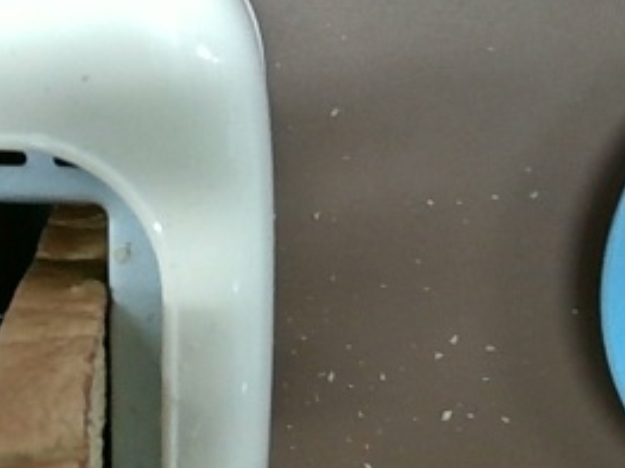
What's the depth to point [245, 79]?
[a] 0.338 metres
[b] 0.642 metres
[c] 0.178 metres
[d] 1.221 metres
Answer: c
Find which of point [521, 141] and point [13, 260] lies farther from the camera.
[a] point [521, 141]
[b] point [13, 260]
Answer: a
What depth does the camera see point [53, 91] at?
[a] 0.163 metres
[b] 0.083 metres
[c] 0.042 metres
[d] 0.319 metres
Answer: a
